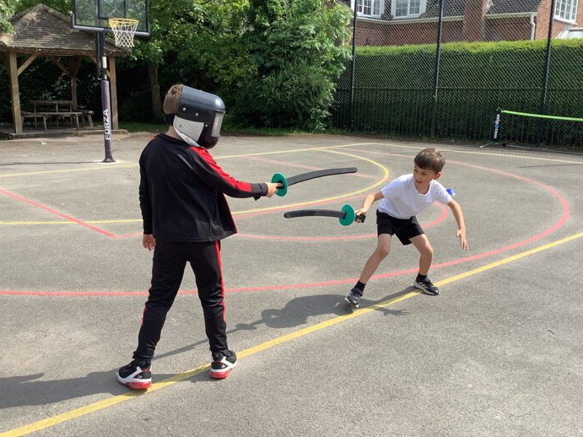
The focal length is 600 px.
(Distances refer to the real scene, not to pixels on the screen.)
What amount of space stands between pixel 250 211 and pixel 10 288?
13.1 ft

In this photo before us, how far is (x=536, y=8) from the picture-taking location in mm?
31395

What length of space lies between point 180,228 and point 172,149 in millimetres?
456

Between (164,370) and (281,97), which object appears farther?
(281,97)

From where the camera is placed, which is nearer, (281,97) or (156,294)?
(156,294)

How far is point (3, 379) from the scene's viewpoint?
374 centimetres

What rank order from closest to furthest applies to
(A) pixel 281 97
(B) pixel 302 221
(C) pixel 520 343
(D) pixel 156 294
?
1. (D) pixel 156 294
2. (C) pixel 520 343
3. (B) pixel 302 221
4. (A) pixel 281 97

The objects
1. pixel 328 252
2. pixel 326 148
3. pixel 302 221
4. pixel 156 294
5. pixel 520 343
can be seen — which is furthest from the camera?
pixel 326 148

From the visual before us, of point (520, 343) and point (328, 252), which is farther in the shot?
point (328, 252)

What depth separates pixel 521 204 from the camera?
9.49m

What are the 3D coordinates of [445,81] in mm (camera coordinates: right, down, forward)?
(5110, -4537, 19859)

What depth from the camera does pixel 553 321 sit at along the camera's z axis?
15.6ft

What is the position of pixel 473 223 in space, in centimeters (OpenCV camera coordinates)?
(250, 6, 821)

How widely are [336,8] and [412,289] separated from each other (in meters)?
18.8

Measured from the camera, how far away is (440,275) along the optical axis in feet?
19.5

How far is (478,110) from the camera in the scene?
19148 mm

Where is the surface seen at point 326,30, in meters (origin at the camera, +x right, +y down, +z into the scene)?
(1.30, -6.90, 22.08)

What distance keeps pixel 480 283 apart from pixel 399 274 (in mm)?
777

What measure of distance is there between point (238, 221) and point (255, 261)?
6.15 feet

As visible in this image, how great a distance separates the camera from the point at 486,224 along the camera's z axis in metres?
8.10

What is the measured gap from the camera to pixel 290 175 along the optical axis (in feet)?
40.2

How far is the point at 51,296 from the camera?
17.1 feet

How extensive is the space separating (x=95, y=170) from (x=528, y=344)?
33.8 ft
